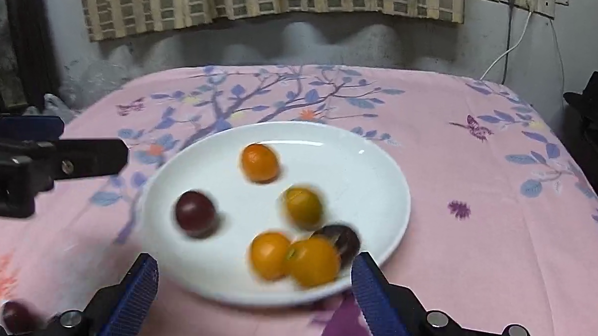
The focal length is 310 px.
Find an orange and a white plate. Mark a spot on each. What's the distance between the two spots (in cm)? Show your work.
Orange: at (258, 159), depth: about 32.0 cm
White plate: at (363, 186), depth: about 29.9 cm
Offset in the image plane: about 11.0 cm
Depth offset = 32.0 - 29.9 = 2.1 cm
Straight-line distance = sqrt(offset in the image plane^2 + depth offset^2) = sqrt(11.0^2 + 2.1^2) = 11.2 cm
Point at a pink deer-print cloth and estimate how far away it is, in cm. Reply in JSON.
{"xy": [510, 236], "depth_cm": 21.6}
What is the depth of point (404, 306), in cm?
7.9
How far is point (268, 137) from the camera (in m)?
0.381
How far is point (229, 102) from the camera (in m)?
0.511
